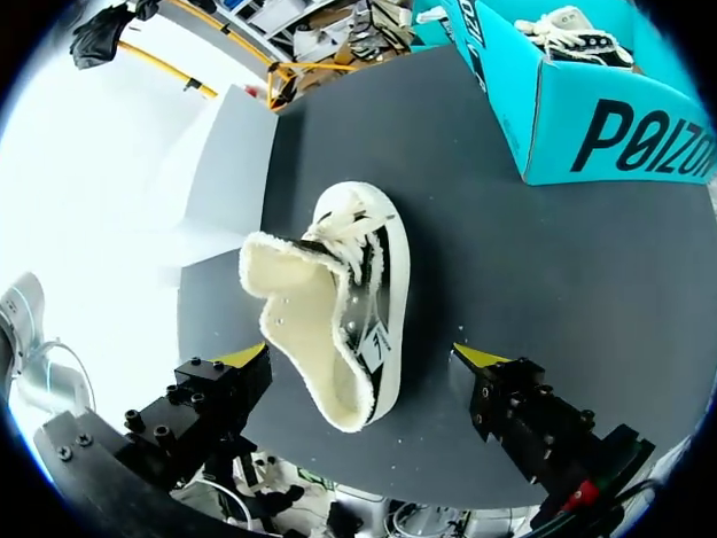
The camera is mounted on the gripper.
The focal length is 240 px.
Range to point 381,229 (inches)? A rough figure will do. Close to 9 in.
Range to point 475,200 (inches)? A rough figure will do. Close to 9 in.
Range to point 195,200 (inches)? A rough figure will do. Close to 11 in.
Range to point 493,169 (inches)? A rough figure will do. Close to 8 in.
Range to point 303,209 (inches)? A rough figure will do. Close to 13 in.
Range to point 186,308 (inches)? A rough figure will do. Close to 20 in.
